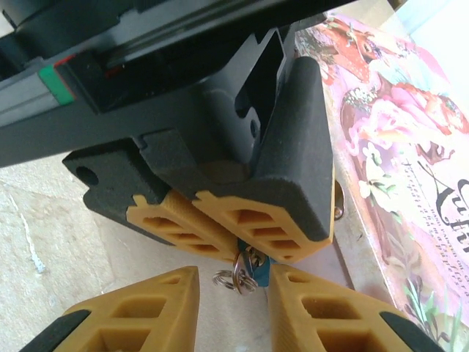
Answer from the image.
> Give me the fingertip distance to the key seen at (245, 273).
0.3 inches.
